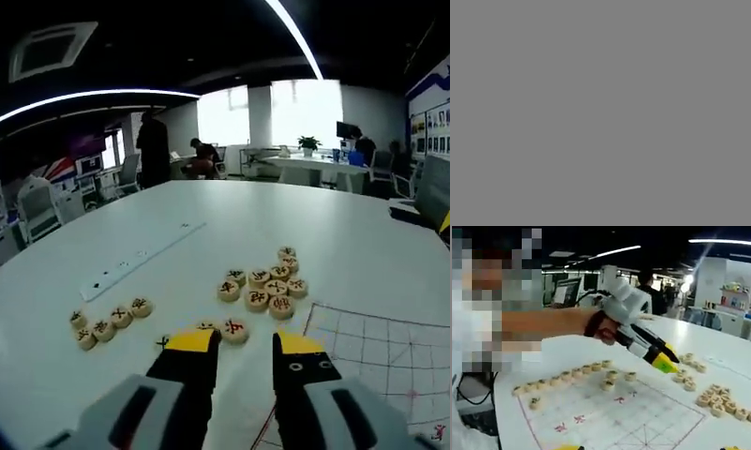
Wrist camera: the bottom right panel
The white chessboard sheet at (614,425) is less than 40cm from camera, true?
[A] No
[B] Yes
B
The spot at pixel (611,342) is less than 25cm from camera, true?
[A] Yes
[B] No
B
The spot at pixel (546,410) is less than 67cm from camera, true?
[A] No
[B] Yes
B
